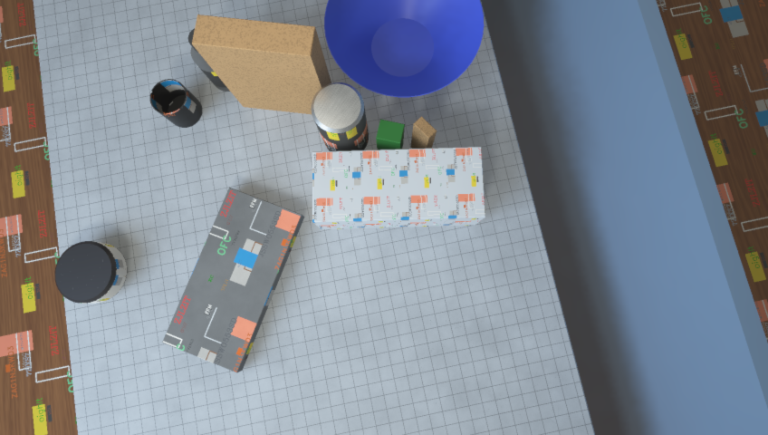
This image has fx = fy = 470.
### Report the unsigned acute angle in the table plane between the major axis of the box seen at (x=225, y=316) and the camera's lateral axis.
69 degrees

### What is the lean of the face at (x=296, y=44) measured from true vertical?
90 degrees

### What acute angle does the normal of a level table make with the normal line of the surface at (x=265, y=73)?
90 degrees

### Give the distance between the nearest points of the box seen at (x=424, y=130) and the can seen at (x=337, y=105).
63 mm

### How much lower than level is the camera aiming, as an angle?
81 degrees

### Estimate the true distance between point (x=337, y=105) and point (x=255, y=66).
106 mm

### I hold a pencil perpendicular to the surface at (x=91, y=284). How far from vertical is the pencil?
0 degrees

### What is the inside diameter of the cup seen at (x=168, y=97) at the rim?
49 mm

